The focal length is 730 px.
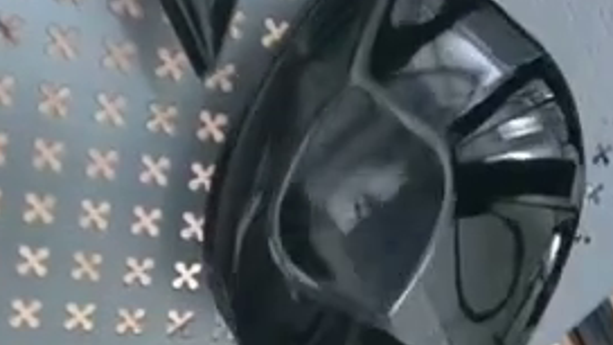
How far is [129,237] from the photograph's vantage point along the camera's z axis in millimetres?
159

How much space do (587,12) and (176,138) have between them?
0.118 meters

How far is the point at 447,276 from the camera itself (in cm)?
15.8

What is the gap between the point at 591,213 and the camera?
214 millimetres

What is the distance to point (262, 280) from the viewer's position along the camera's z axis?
14.5cm

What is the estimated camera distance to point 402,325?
15.2 cm

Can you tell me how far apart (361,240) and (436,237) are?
0.017 metres

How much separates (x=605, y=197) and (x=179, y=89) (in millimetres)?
128

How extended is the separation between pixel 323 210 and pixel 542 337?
99 millimetres

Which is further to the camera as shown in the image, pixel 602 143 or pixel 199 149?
pixel 602 143

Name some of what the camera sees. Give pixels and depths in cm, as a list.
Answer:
- teardrop plate (402, 161): 15.2 cm

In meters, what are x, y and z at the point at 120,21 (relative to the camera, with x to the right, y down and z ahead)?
(-0.039, -0.031, 0.154)

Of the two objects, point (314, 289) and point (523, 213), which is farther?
point (523, 213)

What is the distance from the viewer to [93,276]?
0.156 metres

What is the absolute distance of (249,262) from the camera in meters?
0.145

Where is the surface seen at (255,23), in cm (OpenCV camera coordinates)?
(-1.2, -3.3, 16.6)

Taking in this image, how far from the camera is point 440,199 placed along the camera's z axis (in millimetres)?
155

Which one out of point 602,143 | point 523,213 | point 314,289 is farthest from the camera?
point 602,143
